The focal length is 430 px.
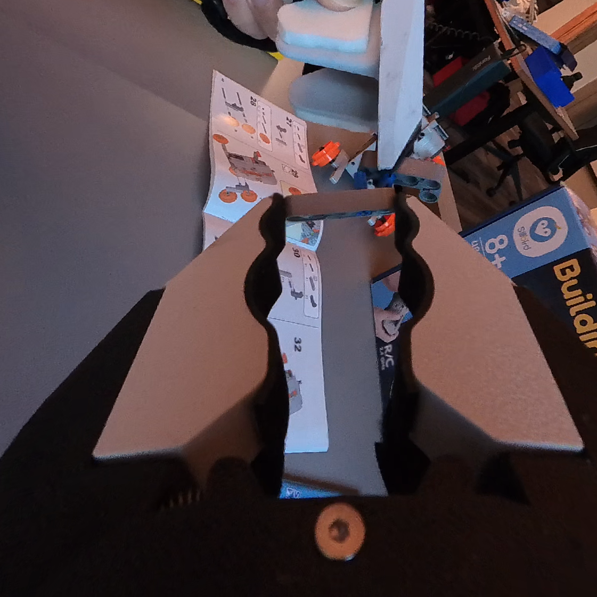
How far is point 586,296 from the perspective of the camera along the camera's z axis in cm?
29.1

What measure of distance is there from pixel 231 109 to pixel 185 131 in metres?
0.070

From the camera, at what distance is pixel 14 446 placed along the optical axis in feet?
0.241

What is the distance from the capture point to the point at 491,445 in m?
0.064

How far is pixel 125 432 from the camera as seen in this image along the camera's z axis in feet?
0.238

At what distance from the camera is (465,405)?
0.227 feet

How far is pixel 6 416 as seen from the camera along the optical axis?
251 millimetres

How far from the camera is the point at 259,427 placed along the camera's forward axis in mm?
77

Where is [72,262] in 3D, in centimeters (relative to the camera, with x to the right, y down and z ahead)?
(-14.1, -2.7, 29.2)

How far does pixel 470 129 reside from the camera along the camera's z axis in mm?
3078

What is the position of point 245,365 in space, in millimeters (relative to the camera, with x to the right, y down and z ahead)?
(-8, 11, 80)

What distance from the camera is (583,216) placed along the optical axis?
321 mm

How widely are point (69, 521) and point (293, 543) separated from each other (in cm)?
3.0

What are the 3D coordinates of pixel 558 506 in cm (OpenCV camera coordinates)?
(3.5, 2.7, 5.7)
